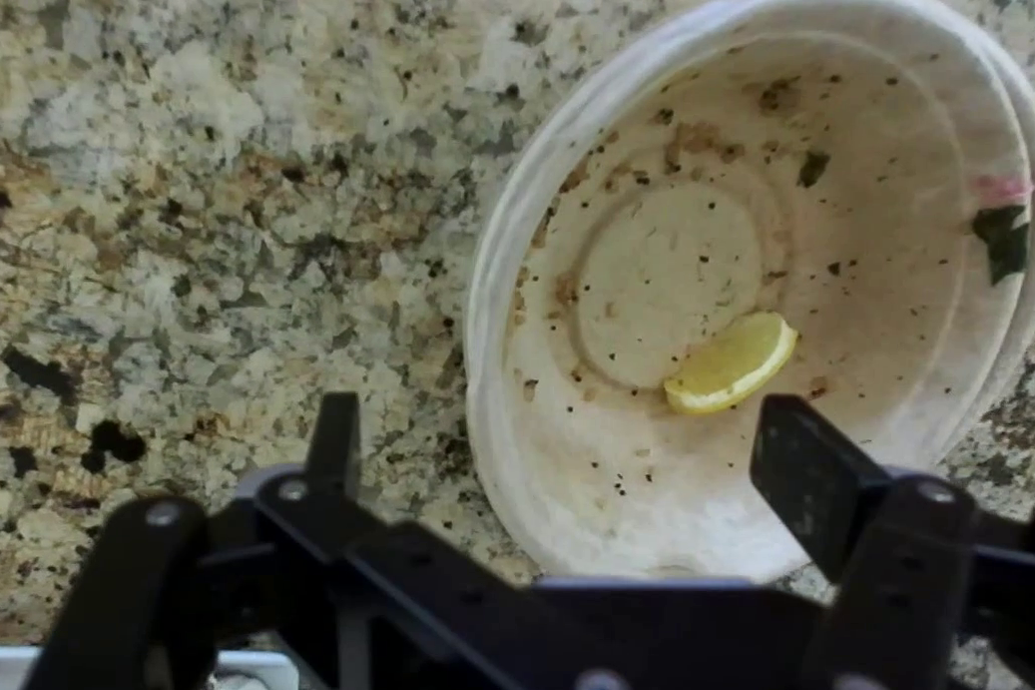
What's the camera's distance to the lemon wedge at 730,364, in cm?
Somewhere near 28.9 centimetres.
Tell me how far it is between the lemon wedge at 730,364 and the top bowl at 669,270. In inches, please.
It's about 1.8 inches.
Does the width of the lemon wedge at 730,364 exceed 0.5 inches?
Yes
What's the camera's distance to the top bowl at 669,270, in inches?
Its depth is about 11.0 inches.
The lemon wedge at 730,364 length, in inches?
Estimated 2.2 inches.
